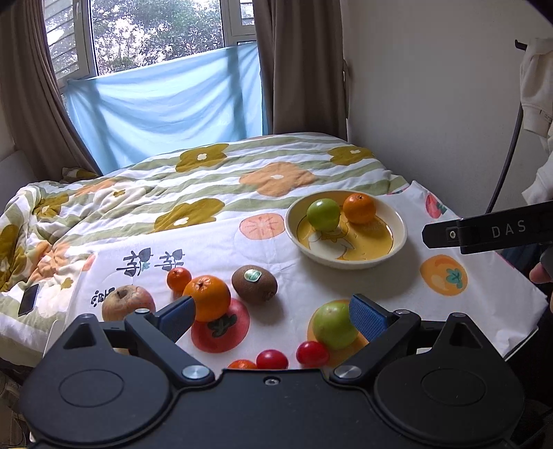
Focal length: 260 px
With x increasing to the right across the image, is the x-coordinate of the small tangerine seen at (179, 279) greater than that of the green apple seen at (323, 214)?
no
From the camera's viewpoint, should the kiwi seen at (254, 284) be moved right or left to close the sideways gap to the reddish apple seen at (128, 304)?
left
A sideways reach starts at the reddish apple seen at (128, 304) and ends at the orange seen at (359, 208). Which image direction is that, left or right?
right
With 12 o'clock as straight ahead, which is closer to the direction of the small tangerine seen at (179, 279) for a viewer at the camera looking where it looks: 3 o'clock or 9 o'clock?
9 o'clock
